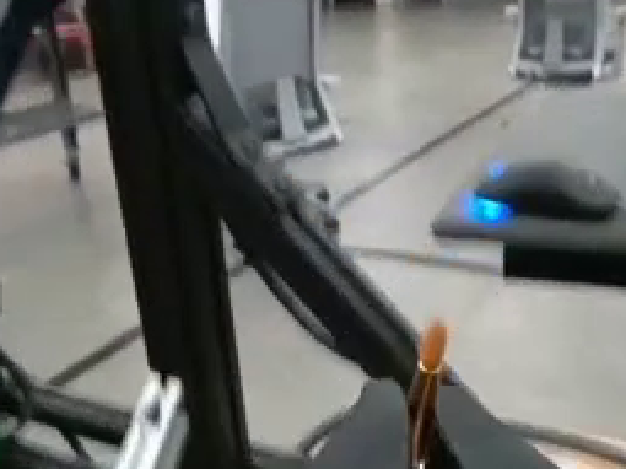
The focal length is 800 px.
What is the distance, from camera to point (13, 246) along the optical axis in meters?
3.38

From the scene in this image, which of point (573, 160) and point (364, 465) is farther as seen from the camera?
point (573, 160)

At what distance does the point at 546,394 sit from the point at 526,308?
1.680 ft

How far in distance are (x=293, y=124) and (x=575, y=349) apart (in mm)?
1536

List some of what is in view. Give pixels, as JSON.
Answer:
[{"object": "thin brush", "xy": [421, 399]}]

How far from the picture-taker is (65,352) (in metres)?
2.46

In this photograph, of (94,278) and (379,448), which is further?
(94,278)

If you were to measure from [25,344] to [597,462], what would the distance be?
93.01 inches

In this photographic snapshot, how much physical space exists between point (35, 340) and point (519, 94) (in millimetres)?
3152

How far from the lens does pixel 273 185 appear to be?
322 mm

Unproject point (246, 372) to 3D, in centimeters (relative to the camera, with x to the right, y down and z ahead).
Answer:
(-19.0, 40.0, 230.1)

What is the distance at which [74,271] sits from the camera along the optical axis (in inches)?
121.60

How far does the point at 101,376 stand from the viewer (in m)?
2.29

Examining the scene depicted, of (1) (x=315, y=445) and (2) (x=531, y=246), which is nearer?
(1) (x=315, y=445)

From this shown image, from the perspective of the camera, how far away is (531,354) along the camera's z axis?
2.20 metres

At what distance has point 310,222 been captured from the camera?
32.3 cm

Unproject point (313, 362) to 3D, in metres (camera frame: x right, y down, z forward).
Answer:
(0.002, 0.378, 2.333)

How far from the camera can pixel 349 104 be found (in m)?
4.72
